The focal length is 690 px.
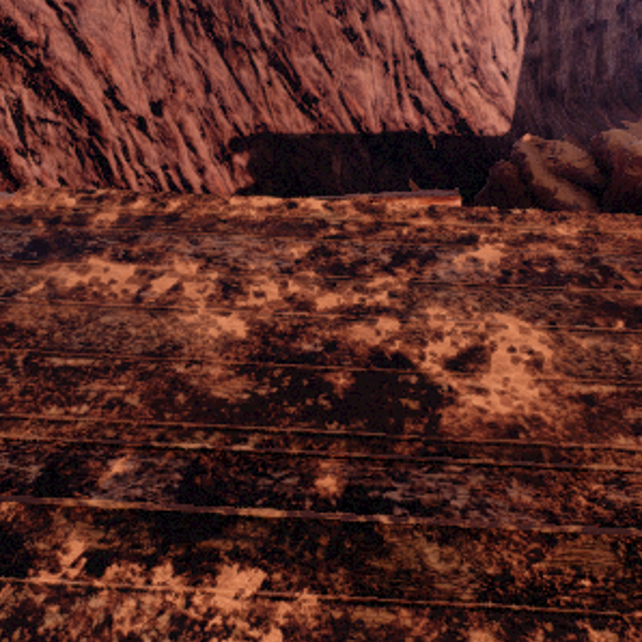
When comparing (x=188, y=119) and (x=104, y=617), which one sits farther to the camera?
(x=188, y=119)

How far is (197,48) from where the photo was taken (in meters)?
9.28

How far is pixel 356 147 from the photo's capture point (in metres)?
11.3

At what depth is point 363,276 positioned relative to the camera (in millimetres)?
3187

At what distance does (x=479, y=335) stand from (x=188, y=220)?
1.59m

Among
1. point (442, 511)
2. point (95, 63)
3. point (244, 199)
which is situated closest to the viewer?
point (442, 511)

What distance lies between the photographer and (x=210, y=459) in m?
2.36

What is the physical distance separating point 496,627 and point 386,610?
0.98ft

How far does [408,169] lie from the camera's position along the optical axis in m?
11.9

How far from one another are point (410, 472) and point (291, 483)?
40cm

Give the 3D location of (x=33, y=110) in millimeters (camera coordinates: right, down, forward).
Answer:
(-3427, -2527, 8001)

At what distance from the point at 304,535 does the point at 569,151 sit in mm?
10128

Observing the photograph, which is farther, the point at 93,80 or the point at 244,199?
the point at 93,80

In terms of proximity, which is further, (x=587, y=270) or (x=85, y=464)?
(x=587, y=270)

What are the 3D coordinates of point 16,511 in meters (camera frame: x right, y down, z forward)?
(-0.94, 0.57, 2.18)

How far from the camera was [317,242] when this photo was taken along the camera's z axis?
3403 mm

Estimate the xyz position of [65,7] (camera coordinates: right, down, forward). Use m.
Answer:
(-3.14, -3.88, 8.15)

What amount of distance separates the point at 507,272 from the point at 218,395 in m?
1.52

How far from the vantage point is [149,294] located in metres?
3.03

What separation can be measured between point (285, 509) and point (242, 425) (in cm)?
38

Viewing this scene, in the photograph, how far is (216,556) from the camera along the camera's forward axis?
2.09 m

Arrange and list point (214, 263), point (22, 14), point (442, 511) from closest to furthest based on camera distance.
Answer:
point (442, 511)
point (214, 263)
point (22, 14)

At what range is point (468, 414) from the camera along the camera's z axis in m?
2.54
